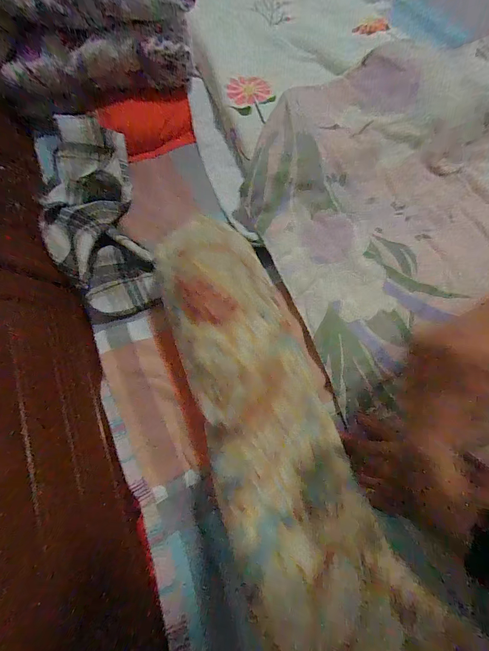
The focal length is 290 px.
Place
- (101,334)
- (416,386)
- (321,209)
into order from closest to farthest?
(416,386) < (101,334) < (321,209)

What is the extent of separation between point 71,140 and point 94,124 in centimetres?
5.5

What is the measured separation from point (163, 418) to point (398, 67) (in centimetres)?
68.6

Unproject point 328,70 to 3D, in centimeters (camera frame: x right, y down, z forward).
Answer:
(17.0, -51.7, 59.6)

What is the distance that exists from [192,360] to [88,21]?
0.553 m

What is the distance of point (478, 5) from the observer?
27.83 inches

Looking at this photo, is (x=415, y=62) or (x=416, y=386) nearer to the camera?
(x=416, y=386)

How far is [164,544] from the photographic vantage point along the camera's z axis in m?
0.328

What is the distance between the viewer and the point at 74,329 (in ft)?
1.367

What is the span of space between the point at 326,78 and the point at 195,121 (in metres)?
0.289

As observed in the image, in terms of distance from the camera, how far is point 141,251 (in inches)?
17.86

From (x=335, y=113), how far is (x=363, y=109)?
53mm

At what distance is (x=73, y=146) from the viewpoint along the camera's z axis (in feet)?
1.583

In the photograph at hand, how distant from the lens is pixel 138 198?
0.533 metres

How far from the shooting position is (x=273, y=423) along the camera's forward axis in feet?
0.922

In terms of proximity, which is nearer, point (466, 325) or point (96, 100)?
point (466, 325)

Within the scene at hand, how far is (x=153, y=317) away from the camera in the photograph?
17.00 inches

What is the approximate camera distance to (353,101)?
51.5 cm

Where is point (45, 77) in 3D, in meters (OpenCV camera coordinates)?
(-0.330, -0.412, 0.488)

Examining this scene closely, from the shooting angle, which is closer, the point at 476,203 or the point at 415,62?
the point at 476,203

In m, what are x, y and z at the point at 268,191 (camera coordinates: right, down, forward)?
(0.038, -0.211, 0.464)

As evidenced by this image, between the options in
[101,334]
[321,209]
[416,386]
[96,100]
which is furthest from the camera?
[96,100]

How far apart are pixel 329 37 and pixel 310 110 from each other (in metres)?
0.314
